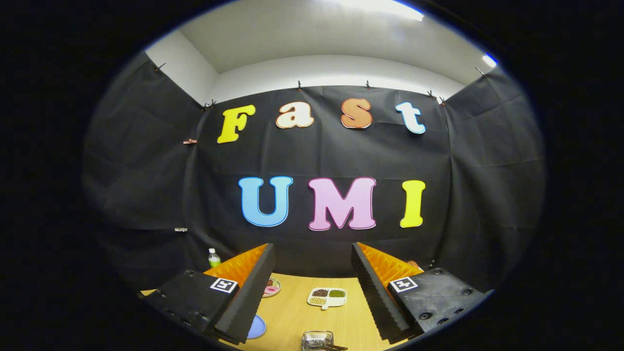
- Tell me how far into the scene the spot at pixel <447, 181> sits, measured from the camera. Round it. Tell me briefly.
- 74 cm, roughly.
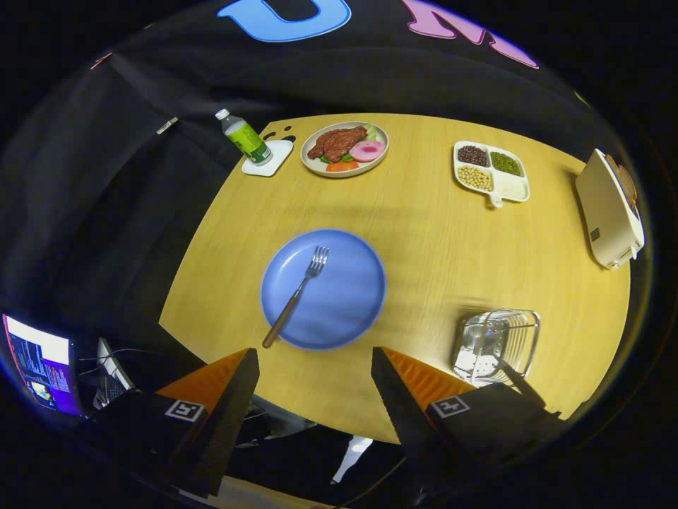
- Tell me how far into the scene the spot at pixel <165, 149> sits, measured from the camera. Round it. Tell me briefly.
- 60 cm, roughly.
